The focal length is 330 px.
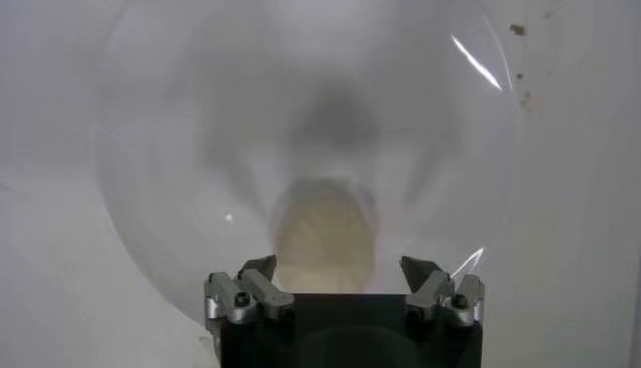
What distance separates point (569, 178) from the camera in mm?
302

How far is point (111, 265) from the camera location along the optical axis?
0.829 ft

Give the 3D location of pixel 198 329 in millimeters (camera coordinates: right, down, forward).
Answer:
(-103, 118, 268)

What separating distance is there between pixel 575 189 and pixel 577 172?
16mm

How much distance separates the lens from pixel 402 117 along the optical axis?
267 mm

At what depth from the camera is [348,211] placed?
271 mm

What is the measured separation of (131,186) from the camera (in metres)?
0.233

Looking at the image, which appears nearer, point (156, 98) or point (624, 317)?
point (156, 98)

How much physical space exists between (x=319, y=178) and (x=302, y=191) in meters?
0.017

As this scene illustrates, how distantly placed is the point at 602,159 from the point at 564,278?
0.118 meters

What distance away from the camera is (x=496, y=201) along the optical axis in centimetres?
28.9

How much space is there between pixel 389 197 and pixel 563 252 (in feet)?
0.609

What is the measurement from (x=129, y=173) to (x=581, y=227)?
0.395m

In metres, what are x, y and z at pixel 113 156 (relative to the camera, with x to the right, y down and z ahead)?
(-0.146, -0.020, 0.226)

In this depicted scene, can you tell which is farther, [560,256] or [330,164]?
[560,256]

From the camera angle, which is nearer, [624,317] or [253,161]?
[253,161]

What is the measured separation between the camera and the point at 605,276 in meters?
0.319

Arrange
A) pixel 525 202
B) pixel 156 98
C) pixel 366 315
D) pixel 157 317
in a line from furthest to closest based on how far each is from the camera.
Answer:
1. pixel 525 202
2. pixel 157 317
3. pixel 156 98
4. pixel 366 315

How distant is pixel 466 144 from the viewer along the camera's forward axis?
27.4 centimetres

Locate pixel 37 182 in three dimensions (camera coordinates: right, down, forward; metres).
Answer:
(-0.211, -0.002, 0.239)

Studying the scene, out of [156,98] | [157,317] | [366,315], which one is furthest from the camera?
[157,317]

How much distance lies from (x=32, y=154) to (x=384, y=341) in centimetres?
27.2

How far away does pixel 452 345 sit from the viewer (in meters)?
0.134
